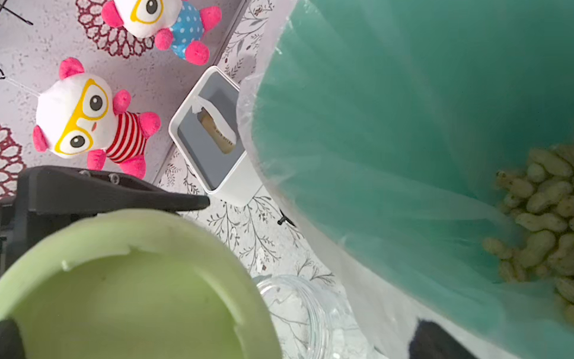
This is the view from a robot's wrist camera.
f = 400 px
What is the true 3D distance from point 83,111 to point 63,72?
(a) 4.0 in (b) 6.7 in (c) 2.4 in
(c)
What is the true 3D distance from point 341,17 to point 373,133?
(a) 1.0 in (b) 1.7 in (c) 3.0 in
(c)
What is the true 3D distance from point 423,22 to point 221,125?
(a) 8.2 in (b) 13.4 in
(b)
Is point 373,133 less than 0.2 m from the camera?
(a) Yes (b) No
(b)
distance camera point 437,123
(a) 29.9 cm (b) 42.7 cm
(a)
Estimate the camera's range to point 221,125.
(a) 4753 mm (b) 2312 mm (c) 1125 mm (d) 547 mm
(d)
